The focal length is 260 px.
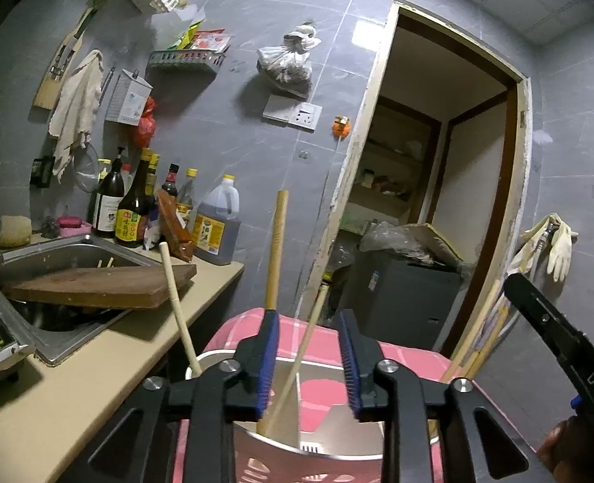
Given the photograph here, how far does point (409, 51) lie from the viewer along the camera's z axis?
1.268 m

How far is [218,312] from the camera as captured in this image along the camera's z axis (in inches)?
32.44

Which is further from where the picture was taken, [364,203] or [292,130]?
[364,203]

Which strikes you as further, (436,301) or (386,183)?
(386,183)

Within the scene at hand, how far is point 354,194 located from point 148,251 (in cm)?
175.0

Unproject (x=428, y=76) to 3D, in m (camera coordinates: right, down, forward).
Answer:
(0.991, -1.286, 1.464)

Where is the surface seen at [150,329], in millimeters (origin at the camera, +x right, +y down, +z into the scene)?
(-218, 127, 317)

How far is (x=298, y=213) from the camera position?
78.1 cm

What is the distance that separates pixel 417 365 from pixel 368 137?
1.984 metres

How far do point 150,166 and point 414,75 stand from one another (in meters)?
1.935

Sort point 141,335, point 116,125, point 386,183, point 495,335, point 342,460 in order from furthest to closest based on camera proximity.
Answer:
point 386,183
point 116,125
point 141,335
point 495,335
point 342,460

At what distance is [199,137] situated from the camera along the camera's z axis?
753mm

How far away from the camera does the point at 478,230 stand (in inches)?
46.28

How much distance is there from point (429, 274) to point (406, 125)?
1.464 m

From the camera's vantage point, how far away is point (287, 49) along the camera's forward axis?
0.636 m

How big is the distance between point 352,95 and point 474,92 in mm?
1383

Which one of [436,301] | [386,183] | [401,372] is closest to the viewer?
[401,372]

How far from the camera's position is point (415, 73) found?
59.16 inches

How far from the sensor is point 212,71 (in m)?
0.689

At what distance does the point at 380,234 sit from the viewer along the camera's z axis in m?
1.316

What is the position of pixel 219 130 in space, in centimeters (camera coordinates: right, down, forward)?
(-25.2, -36.3, 74.8)

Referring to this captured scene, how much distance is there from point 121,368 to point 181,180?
67.8cm

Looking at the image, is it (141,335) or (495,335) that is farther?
(141,335)
